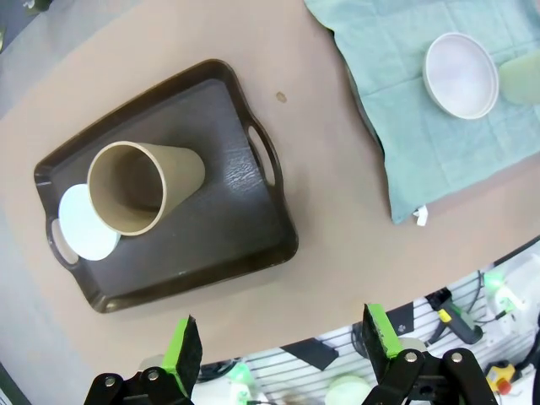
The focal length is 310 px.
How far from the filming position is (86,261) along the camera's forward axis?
47.1 cm

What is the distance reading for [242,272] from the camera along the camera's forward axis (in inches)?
16.53

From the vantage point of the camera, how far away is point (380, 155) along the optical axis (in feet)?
1.29

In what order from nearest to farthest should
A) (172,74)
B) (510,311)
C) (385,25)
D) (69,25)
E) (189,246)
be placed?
1. (385,25)
2. (172,74)
3. (189,246)
4. (510,311)
5. (69,25)

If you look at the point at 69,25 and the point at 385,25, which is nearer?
the point at 385,25

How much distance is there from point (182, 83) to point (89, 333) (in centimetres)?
51.4

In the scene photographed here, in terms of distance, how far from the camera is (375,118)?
1.174ft

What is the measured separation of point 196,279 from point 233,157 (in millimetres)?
189

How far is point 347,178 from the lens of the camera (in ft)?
1.32

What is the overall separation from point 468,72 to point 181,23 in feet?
1.35

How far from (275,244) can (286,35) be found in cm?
28.9

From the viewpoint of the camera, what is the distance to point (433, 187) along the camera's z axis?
0.37m

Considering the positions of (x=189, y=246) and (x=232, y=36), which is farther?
(x=189, y=246)

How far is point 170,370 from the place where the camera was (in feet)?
0.31

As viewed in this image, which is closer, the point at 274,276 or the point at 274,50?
the point at 274,50

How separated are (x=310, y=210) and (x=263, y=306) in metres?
0.17

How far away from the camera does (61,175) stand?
44.0cm

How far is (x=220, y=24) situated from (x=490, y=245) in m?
0.53

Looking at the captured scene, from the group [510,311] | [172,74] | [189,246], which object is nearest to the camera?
[172,74]

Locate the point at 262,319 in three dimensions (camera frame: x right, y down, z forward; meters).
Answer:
(-0.009, 0.177, 0.464)

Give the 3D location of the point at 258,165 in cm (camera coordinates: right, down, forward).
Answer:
(-1.3, -5.6, 40.7)

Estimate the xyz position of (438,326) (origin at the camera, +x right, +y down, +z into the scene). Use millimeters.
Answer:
(394, 278, 598)

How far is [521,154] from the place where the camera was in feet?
1.13
